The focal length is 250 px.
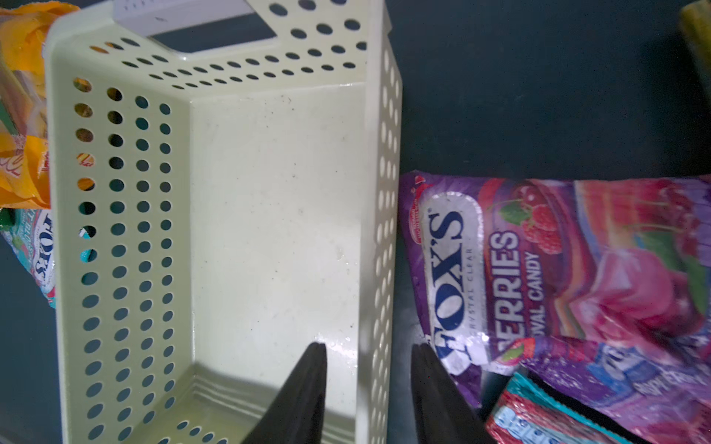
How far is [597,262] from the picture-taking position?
10.6 centimetres

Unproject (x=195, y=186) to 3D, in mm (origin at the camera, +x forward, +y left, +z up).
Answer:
(219, 149, 25)

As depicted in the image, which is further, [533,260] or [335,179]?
[335,179]

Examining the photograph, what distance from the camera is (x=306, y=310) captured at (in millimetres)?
196

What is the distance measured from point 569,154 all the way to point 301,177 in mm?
172

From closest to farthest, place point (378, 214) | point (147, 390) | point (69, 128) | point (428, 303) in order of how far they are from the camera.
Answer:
point (378, 214) → point (428, 303) → point (69, 128) → point (147, 390)

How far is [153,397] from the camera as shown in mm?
204

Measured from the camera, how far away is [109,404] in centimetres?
17.8

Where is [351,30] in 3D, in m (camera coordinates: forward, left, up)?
(0.125, 0.006, 0.088)

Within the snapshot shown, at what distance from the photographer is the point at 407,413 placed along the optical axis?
6.96 inches

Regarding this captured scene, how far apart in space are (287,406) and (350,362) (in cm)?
13.4

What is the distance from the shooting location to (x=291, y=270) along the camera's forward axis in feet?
0.651

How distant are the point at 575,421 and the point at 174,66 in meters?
0.311

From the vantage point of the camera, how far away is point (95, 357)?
0.170 meters

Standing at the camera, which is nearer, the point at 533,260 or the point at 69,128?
the point at 533,260

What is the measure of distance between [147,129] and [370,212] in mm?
199

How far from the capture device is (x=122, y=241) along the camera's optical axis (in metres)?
0.180

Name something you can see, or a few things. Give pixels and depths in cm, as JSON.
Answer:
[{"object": "purple bag", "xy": [539, 269], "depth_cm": 11.3}]
